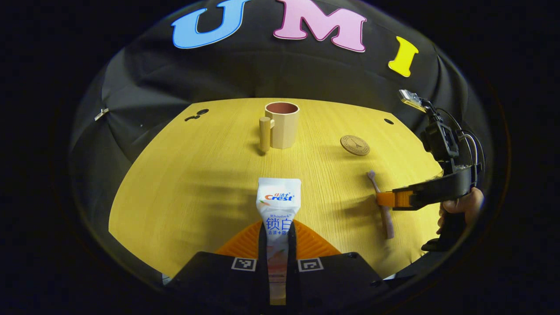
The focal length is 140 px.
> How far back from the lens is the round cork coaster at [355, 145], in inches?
14.5 in
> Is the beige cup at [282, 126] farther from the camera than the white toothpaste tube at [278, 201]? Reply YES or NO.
YES
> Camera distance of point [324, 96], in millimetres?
558 mm
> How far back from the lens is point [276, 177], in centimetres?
28.3 cm
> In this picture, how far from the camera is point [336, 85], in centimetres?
49.4 cm
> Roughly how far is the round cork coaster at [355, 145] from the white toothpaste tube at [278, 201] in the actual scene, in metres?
0.335 m
